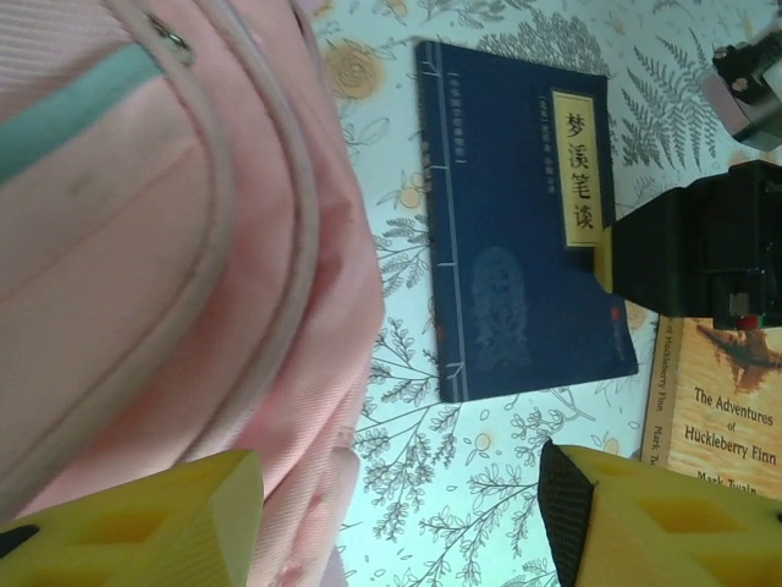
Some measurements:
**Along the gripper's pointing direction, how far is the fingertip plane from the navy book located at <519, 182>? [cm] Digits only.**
19.3

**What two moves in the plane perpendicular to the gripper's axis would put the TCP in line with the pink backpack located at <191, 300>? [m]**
left by 0.050; up by 0.022

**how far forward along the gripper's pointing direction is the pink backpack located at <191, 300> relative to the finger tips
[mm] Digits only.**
31

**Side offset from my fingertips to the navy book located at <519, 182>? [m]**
right by 0.066

